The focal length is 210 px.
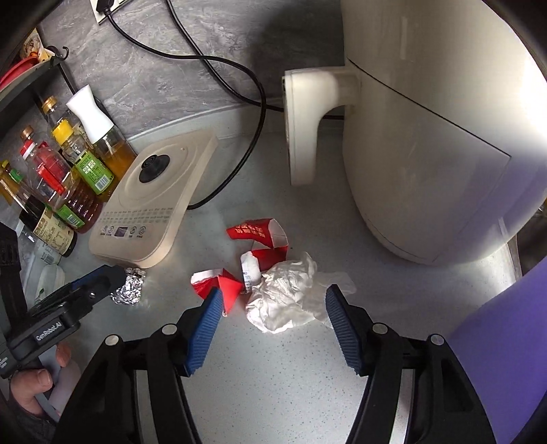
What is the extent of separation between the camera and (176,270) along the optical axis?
202mm

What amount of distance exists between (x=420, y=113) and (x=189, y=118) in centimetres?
33.0

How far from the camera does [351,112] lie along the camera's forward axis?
5.34 inches

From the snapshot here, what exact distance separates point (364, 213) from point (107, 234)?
1.006ft

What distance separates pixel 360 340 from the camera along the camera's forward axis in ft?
0.239

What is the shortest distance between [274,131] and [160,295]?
269mm

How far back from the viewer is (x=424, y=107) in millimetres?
64

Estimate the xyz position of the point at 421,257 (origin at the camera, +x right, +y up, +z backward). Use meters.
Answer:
(0.118, -0.019, -0.138)

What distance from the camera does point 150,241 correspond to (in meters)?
0.193

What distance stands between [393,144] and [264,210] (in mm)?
147

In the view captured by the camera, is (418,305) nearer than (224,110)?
Yes

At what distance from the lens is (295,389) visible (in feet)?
0.422

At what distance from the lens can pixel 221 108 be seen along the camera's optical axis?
276 millimetres

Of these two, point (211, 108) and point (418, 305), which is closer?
point (418, 305)

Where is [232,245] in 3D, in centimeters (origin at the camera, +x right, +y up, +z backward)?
(-4.0, -1.1, -20.5)

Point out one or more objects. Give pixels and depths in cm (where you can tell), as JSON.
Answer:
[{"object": "crumpled white wrapper", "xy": [291, 294], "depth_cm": 15.6}, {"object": "red paper scrap", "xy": [227, 290]}]

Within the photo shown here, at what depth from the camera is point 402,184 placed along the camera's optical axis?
0.109 m

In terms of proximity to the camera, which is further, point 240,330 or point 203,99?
point 203,99
